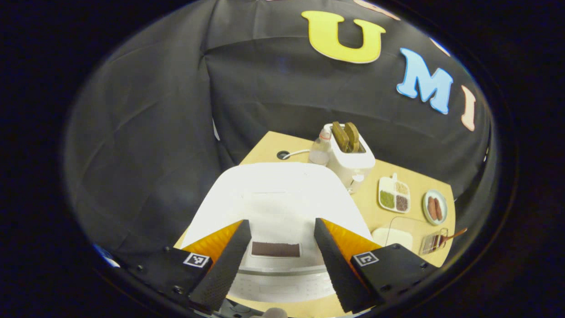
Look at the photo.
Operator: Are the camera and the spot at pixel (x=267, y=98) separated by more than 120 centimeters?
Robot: no
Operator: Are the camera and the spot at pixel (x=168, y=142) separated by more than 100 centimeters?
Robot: no
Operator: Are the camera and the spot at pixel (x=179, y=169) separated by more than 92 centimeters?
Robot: no
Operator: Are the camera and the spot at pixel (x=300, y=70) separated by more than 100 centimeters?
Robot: no
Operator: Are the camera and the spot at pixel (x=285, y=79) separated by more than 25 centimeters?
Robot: yes
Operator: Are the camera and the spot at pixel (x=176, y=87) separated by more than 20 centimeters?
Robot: yes
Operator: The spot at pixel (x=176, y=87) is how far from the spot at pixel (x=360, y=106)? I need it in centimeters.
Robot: The vector from the spot at pixel (x=360, y=106) to the spot at pixel (x=176, y=87) has a length of 88.2 centimeters.
